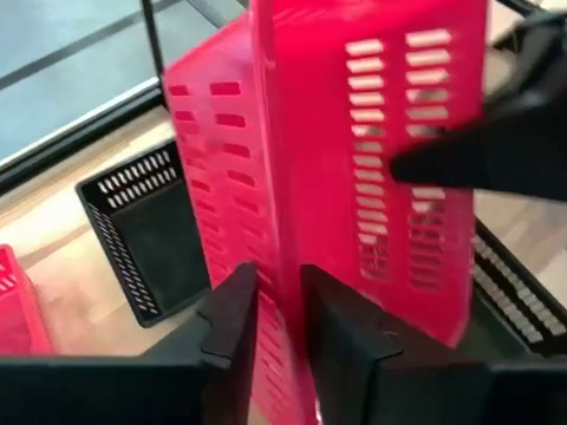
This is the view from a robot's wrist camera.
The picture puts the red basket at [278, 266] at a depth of 90 mm.
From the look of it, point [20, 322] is 330 mm from the camera.
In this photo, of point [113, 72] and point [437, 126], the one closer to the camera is point [437, 126].
